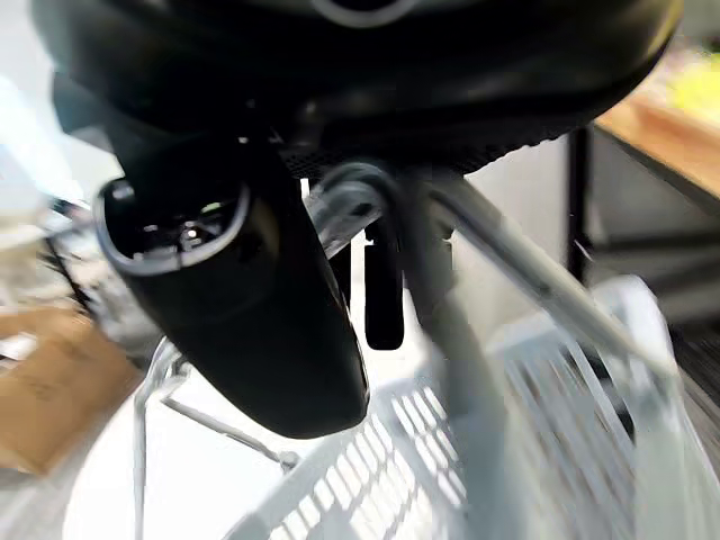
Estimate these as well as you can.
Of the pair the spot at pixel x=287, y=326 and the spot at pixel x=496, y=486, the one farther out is the spot at pixel x=496, y=486.
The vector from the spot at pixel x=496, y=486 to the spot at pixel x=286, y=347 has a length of 6.4 inches.
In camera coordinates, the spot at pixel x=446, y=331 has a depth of 3.8 inches.
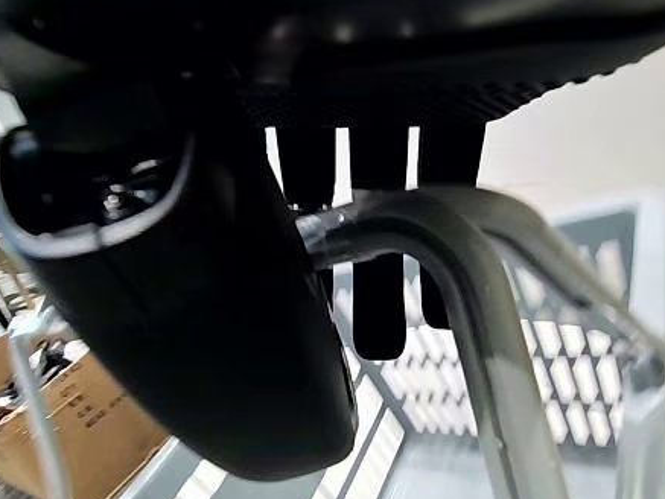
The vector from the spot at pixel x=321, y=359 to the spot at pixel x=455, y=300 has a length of 1.1 inches.
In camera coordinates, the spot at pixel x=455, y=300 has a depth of 3.4 inches.
